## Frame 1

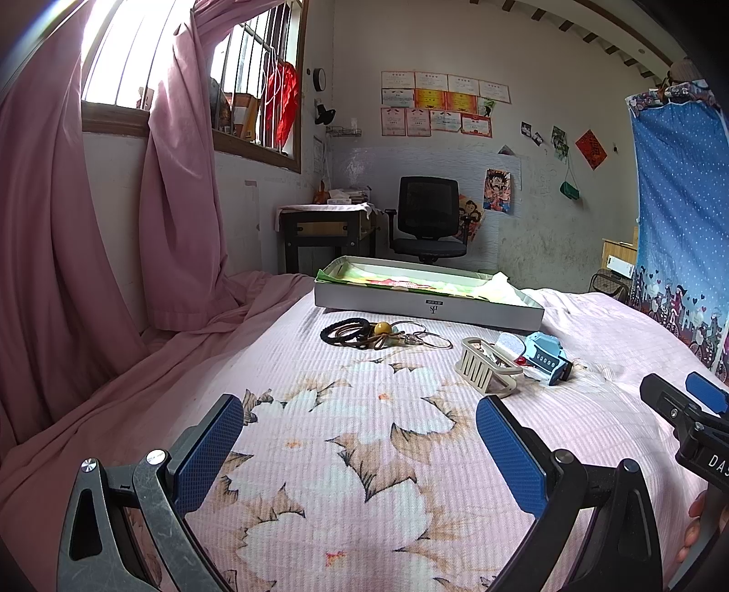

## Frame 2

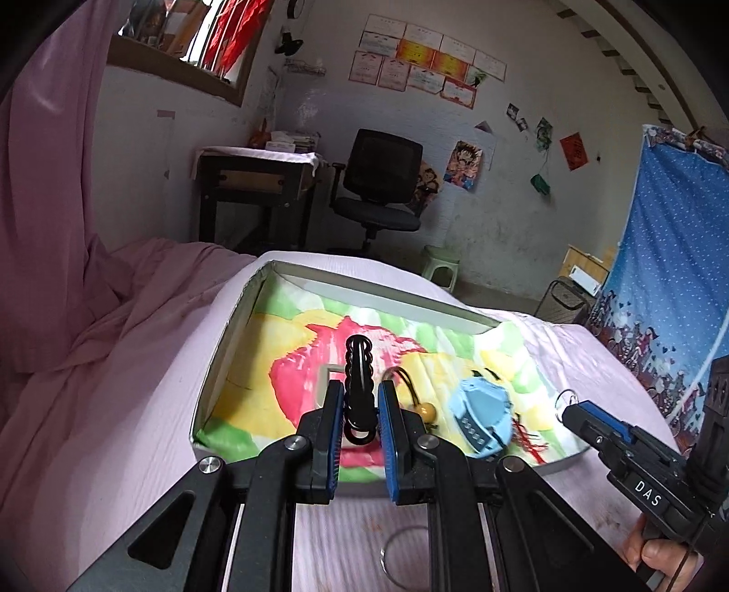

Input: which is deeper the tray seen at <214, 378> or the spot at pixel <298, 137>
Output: The spot at pixel <298, 137>.
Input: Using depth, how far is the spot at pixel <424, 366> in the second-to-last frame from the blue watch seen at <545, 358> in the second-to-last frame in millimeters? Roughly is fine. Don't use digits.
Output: One hundred fifty-seven millimetres.
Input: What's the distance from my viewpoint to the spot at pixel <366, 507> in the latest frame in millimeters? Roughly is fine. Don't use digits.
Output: One hundred forty-three millimetres.
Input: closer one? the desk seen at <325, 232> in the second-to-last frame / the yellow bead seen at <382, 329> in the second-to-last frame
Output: The yellow bead.
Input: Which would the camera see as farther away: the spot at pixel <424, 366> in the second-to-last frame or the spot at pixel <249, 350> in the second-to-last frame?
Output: The spot at pixel <249, 350> in the second-to-last frame.
